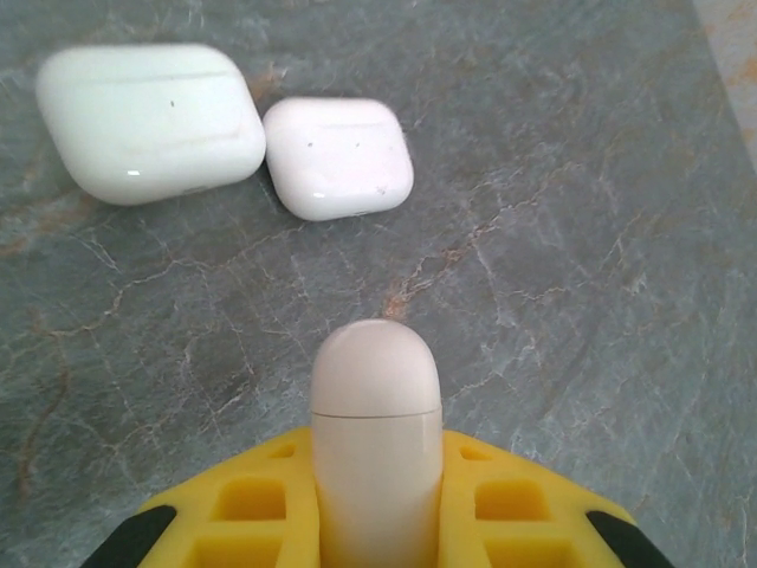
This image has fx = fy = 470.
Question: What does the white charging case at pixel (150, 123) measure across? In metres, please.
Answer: ~0.058 metres.

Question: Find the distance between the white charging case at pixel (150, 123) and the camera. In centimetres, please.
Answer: ~12.9 centimetres.

